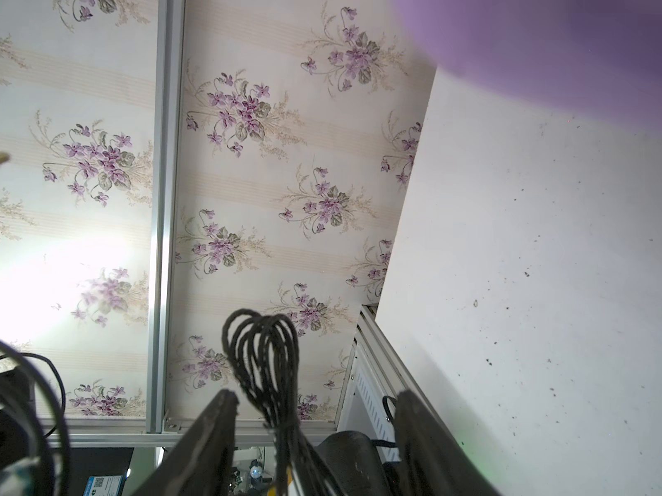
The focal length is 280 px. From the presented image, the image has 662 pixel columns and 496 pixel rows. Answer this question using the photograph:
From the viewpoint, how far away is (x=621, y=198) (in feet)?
0.645

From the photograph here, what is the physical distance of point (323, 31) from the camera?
44.1 centimetres

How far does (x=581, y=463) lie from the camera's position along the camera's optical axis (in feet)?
0.654

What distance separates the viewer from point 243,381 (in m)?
0.083

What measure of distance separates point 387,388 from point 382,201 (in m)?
0.300

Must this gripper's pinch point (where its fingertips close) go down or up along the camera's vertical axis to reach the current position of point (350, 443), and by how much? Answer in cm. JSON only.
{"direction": "down", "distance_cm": 12.8}

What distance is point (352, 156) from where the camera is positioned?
0.501 m

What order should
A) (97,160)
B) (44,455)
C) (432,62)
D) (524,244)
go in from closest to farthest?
(44,455), (524,244), (97,160), (432,62)

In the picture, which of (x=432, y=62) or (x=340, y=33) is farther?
(x=432, y=62)

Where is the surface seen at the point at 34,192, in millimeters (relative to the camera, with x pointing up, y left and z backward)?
(82, 472, -405)

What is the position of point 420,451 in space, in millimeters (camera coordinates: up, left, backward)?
(-45, -21, -68)

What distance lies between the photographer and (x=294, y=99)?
1.502 feet

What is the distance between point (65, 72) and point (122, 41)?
3.70 inches

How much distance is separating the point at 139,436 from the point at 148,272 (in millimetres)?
308

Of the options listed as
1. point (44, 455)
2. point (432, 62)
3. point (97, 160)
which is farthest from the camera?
point (432, 62)

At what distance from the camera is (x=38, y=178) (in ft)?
1.317

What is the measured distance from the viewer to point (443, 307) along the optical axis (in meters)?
0.347

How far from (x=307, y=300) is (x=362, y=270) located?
122 mm

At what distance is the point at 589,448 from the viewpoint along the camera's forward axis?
0.196 meters

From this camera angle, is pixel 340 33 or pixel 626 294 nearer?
pixel 626 294

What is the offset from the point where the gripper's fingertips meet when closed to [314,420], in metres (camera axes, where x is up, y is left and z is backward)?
(-0.315, 0.032, -0.537)

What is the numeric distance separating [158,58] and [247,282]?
0.353 m

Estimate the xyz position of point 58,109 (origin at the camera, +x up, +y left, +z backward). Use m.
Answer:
(0.195, 0.410, -0.385)

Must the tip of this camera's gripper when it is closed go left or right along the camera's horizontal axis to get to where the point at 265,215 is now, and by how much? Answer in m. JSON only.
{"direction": "left", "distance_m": 0.112}

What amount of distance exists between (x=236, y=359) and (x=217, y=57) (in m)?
0.471

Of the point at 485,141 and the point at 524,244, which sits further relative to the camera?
the point at 485,141

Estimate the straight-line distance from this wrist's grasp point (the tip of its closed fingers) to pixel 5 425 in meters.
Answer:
0.159
